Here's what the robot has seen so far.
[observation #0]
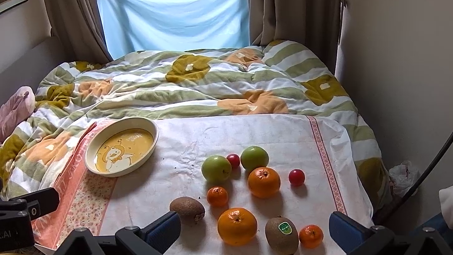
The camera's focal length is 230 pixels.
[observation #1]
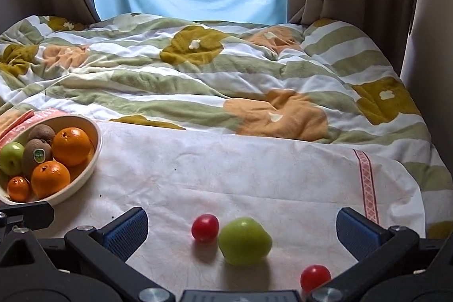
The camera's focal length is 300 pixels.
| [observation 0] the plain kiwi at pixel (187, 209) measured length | 61 mm |
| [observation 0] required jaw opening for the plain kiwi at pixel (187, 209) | 36 mm |
